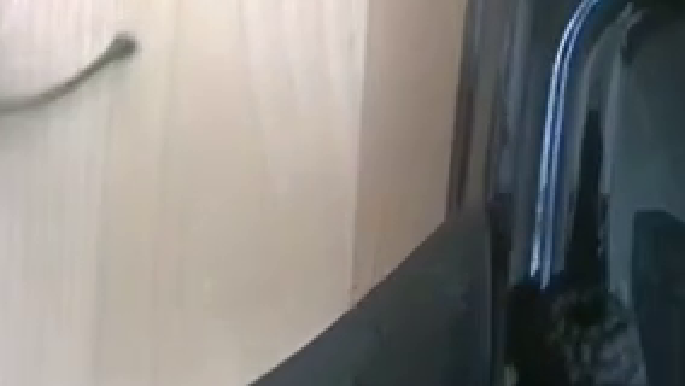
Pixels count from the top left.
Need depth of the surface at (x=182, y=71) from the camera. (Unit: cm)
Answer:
15.4 cm
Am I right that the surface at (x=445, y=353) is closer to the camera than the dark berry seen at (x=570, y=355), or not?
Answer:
Yep
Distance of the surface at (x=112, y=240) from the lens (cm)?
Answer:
15.5 cm
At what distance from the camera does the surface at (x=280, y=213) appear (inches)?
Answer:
6.3 in
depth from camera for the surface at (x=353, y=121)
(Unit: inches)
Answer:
6.3 in
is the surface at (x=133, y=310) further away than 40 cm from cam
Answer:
Nope
